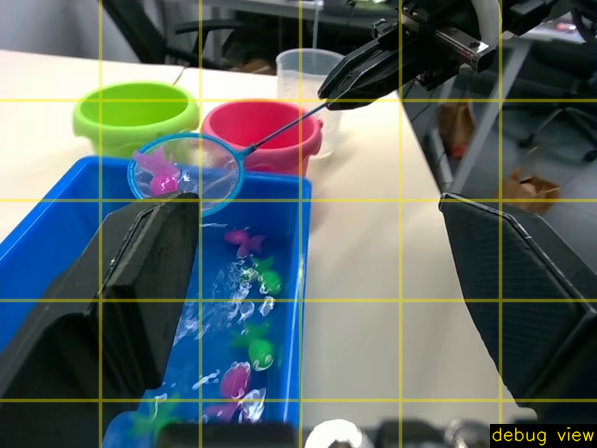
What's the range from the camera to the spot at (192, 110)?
That's 33.3 cm.
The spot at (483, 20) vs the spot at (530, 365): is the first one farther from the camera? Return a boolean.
true
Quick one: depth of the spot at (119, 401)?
That's 6.3 cm.
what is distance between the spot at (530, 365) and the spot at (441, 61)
Estimated: 19.6 cm.
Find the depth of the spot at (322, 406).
22.0 cm.
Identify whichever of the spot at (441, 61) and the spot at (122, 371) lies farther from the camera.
The spot at (441, 61) is further away.
